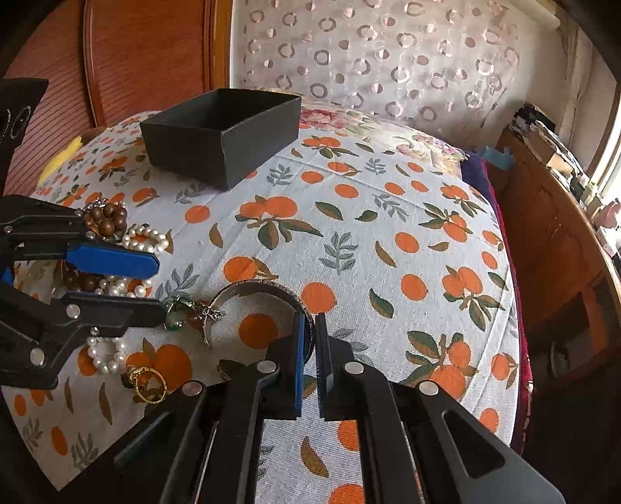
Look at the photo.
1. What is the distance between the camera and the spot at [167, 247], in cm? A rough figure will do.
15
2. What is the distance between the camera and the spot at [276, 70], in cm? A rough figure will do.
160
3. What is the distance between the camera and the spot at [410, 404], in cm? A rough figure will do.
7
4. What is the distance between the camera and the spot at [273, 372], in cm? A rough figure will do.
8
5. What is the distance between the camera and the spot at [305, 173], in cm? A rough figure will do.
22
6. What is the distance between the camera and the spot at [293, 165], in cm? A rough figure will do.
22
